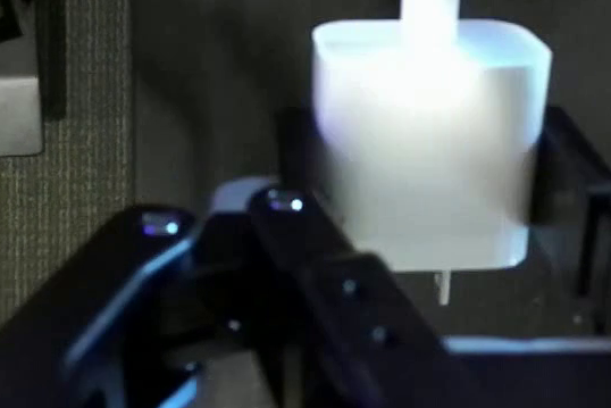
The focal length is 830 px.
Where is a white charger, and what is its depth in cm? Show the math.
Pixel: (433, 77)
Endpoints: (319, 130), (541, 130)
Span in pixels = 541 − 319 = 222 px
Real span ≈ 4.2 cm
Distance from the camera = focal length × real span ÷ span in pixels = 830 × 4.2 ÷ 222 = 15.7 cm
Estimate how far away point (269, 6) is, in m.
0.242
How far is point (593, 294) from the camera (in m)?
0.136
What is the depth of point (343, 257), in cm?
10.4
